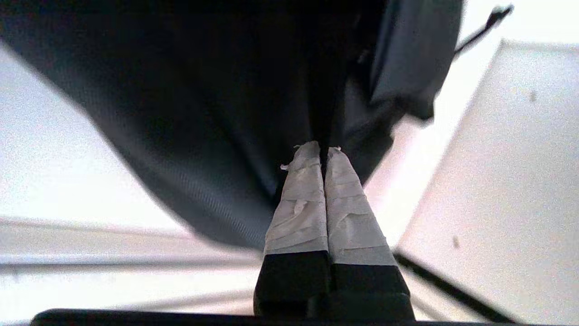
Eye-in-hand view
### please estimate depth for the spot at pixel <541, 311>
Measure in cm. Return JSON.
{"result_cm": 47.7}

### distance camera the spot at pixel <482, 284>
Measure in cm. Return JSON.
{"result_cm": 53.6}

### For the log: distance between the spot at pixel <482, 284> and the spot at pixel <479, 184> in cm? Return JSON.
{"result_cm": 19.1}

